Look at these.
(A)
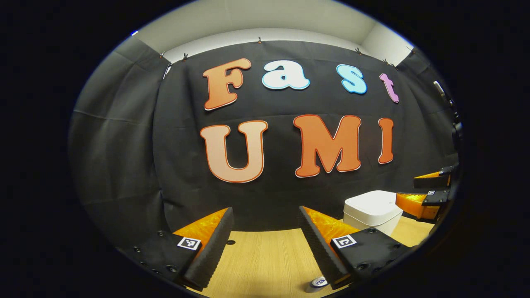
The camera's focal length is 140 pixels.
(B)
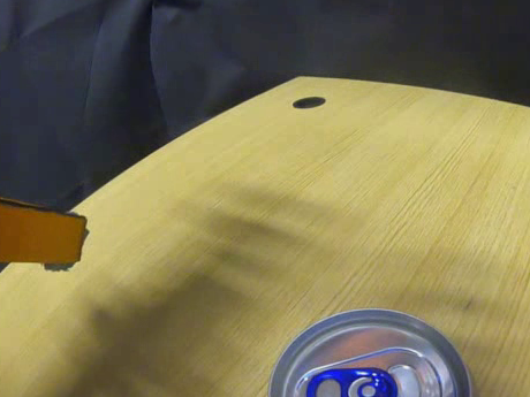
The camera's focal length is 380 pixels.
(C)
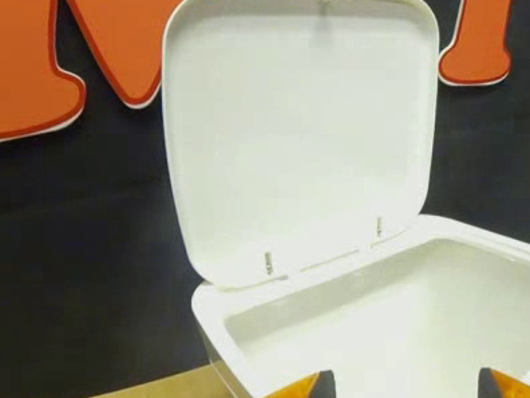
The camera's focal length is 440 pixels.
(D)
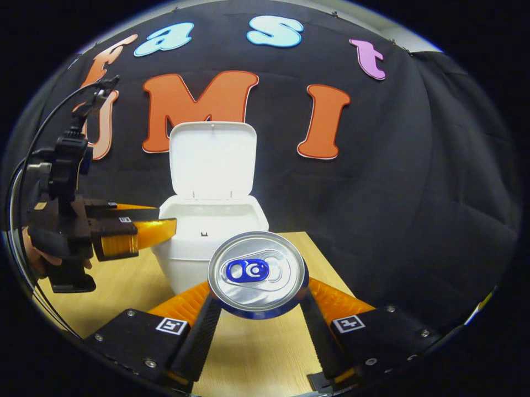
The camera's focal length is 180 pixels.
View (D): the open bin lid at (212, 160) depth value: 0.376 m
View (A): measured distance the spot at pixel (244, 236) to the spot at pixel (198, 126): 0.702 m
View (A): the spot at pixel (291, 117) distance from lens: 0.570 m
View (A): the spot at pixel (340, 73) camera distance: 0.537 m
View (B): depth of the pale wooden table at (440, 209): 0.342 m
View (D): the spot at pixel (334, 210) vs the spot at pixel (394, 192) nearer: the spot at pixel (394, 192)
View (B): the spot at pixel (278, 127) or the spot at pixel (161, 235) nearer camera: the spot at pixel (161, 235)
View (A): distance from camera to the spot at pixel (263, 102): 0.576 m
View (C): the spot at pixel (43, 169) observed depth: 0.347 m
